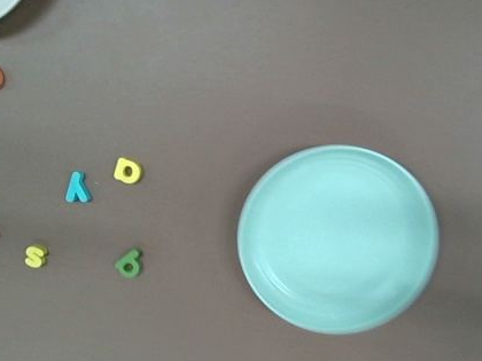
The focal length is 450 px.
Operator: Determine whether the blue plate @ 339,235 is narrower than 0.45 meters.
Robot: yes
